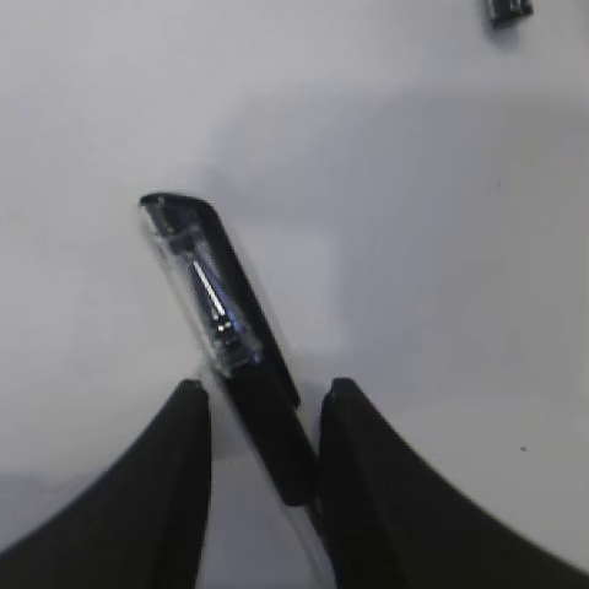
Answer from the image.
Teleop here, how wide is the pen so I can set the jaws (mm)? Leave out the unit.
Answer: 15
What's the camera depth reading for the pen (mm)? Leave out the unit.
Answer: 119
The pen, length end to end (mm)? Leave out the unit.
Answer: 69
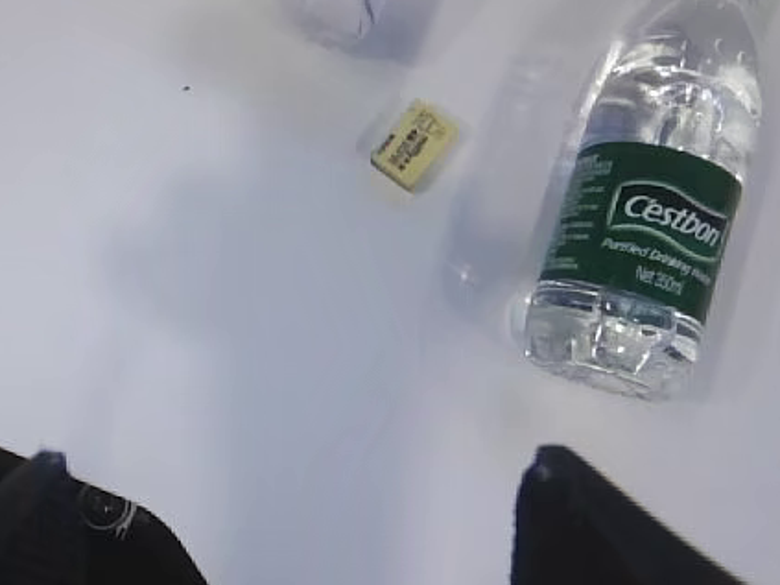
Teleop here, how wide is the small eraser so I can set the jaws (mm)? Leave out the unit.
Answer: 22
What's the camera depth reading for the small eraser (mm)? Leave out the unit.
Answer: 372
The small eraser, length end to end (mm)? Leave out the unit.
Answer: 33
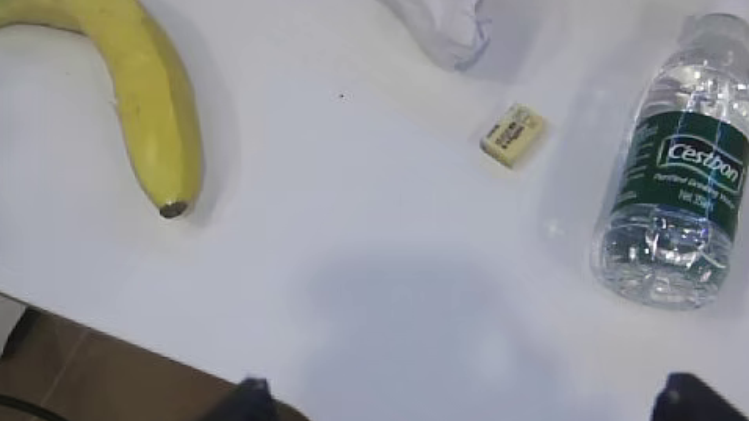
Teleop here, how wide is the eraser so I can set the jaws (mm)? Leave out the unit.
Answer: 35
What's the camera depth reading for the eraser (mm)? Leave out the unit.
Answer: 418
